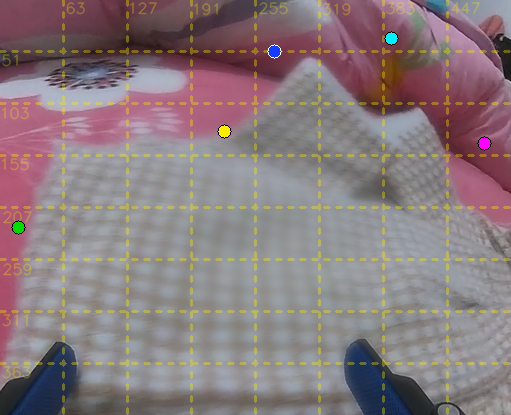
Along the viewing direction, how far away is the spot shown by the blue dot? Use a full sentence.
The distance between the lens and the spot shown by the blue dot is 0.488 metres.
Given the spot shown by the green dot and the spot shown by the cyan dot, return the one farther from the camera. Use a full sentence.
Of the spot shown by the green dot and the spot shown by the cyan dot, the one farther from the camera is the spot shown by the cyan dot.
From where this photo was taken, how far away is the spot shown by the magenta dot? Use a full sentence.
In camera coordinates, the spot shown by the magenta dot has a depth of 0.550 metres.
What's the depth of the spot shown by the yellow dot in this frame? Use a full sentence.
Measured from the camera, the spot shown by the yellow dot is 0.292 metres away.
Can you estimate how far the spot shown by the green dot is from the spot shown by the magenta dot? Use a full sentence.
Taking depth into account, the spot shown by the magenta dot and the spot shown by the green dot are 0.738 metres apart.
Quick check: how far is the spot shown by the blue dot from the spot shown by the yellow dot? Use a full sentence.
The spot shown by the blue dot and the spot shown by the yellow dot are 0.272 metres apart.
